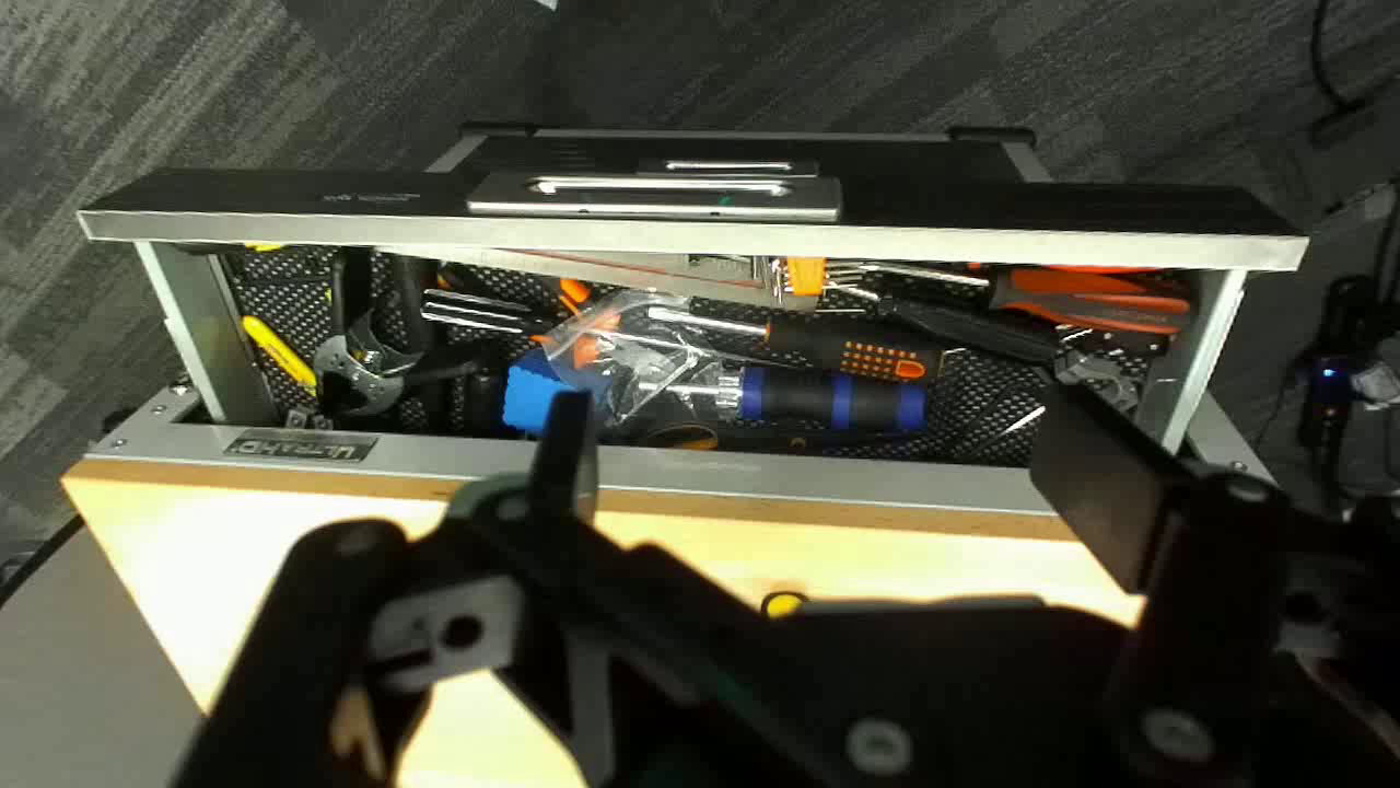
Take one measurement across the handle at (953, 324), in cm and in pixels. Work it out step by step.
True size ≈ 11.4 cm
Opposite edges: (876, 306), (1057, 350)
Size in the image = √((1057 − 876)² + (350 − 306)²) = 186 px
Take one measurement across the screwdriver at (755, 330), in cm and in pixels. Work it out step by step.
True size ≈ 19.2 cm
Opposite edges: (647, 312), (940, 361)
Size in the image = √((940 − 647)² + (361 − 312)²) = 297 px
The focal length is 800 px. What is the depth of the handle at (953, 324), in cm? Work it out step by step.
Distance from the camera = focal length × true size / size in the image = 800 × 11.4 / 186 = 49.0 cm
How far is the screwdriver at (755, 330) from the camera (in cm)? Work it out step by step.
Distance from the camera = focal length × true size / size in the image = 800 × 19.2 / 297 = 51.7 cm
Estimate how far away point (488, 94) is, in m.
1.314
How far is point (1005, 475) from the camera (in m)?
0.502
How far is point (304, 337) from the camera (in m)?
0.553
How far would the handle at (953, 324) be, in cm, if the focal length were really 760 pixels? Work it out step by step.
Distance from the camera = focal length × true size / size in the image = 760 × 11.4 / 186 = 46.6 cm
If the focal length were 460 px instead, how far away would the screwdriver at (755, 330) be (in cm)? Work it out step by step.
Distance from the camera = focal length × true size / size in the image = 460 × 19.2 / 297 = 29.7 cm
